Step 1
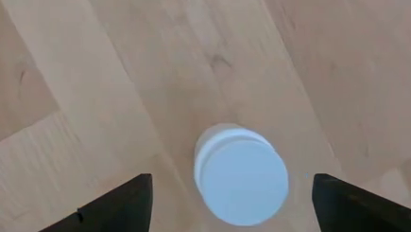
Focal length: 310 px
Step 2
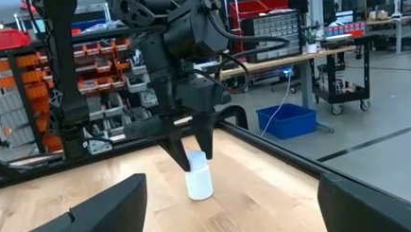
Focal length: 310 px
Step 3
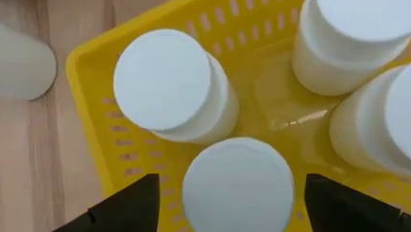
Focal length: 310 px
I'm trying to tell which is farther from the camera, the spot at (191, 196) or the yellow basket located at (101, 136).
The yellow basket located at (101, 136).

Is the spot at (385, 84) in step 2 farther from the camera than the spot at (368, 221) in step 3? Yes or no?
Yes.

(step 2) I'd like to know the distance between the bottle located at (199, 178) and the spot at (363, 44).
306.1 cm.

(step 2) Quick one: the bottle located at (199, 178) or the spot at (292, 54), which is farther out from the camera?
The spot at (292, 54).

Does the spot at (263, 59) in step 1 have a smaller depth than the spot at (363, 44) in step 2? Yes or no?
Yes.

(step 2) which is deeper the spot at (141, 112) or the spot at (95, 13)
The spot at (95, 13).

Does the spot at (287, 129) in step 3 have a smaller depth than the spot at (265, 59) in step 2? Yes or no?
Yes.

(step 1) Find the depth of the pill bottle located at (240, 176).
11.7 cm.

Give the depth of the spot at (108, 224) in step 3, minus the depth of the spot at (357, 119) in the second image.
-298.2 cm.

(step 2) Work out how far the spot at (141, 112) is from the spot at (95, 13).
176.6 cm.

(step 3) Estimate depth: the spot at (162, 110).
10.1 cm.

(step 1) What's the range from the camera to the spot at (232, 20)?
18.7 cm.

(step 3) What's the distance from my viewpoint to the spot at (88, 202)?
18.1 cm.

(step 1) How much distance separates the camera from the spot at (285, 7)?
18.8 cm.

